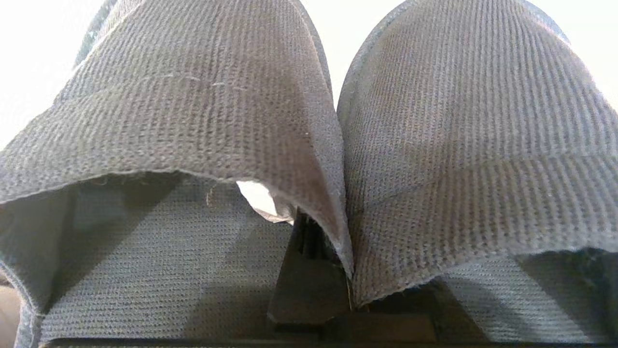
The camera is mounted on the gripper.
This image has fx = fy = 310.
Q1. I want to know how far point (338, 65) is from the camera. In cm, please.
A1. 40.5cm

